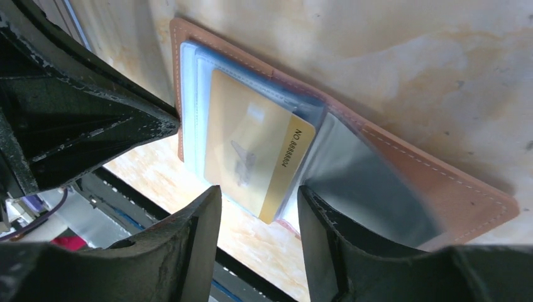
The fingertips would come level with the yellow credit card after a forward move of 13 mm.
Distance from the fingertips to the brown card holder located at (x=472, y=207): 95 mm.
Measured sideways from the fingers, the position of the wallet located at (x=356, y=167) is 43 mm to the right.
